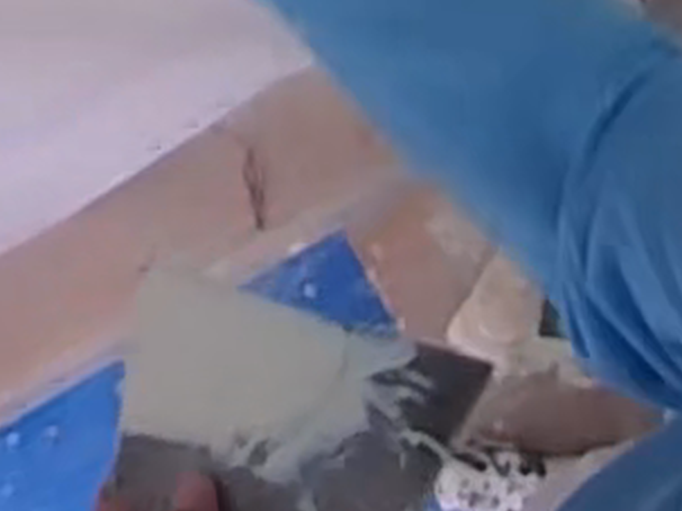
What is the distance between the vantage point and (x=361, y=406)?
59.8 cm

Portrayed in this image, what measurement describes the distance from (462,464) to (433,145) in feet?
3.70

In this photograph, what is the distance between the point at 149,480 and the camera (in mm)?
608

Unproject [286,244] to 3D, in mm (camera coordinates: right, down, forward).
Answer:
(-80, -18, 2320)

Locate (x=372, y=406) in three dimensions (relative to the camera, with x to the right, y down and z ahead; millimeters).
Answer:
(13, 61, 597)

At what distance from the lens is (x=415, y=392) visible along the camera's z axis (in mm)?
594

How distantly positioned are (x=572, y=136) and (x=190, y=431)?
0.24 m

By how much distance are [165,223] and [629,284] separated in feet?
6.40

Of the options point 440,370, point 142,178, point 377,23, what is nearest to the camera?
point 377,23

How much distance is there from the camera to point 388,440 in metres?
0.60

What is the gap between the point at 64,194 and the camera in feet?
7.50

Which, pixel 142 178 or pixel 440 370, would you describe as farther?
pixel 142 178

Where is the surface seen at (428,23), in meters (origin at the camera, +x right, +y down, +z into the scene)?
(0.027, -0.072, 0.453)

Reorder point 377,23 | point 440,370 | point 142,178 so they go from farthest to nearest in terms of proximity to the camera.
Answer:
1. point 142,178
2. point 440,370
3. point 377,23

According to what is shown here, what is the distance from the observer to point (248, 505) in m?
0.60

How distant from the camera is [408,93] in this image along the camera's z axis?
46.4 centimetres

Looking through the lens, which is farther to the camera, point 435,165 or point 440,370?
point 440,370

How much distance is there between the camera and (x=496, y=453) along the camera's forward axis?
1.55m

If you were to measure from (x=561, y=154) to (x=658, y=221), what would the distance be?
0.06 meters

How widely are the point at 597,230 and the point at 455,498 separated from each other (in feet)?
3.85

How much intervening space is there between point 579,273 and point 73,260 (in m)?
1.98

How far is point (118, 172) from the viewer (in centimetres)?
227.7
